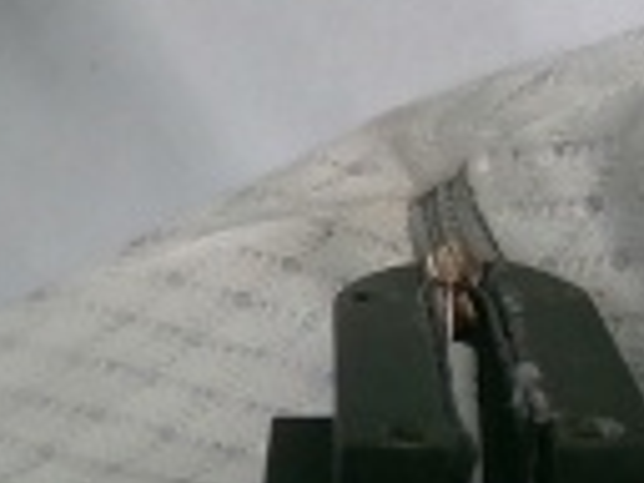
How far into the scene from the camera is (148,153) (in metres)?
0.132

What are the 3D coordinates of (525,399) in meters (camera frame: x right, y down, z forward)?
(0.015, 0.012, 0.080)

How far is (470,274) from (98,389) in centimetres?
4.7

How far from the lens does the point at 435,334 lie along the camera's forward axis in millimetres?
90

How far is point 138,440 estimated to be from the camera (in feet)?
0.395

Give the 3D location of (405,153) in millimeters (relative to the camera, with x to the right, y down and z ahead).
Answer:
(9, -9, 113)

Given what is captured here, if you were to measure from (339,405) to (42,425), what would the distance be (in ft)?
0.182

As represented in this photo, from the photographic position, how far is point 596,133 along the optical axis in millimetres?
101

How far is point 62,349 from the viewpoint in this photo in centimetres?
12.6

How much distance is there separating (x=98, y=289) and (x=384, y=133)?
0.038m

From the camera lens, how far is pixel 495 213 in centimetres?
10.4

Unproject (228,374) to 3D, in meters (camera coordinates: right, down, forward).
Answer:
(-0.009, 0.013, 0.106)

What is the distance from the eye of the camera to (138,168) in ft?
0.431

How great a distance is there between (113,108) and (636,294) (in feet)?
0.225

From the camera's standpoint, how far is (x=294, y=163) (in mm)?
126

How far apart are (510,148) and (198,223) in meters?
0.039

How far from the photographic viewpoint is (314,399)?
0.326 ft
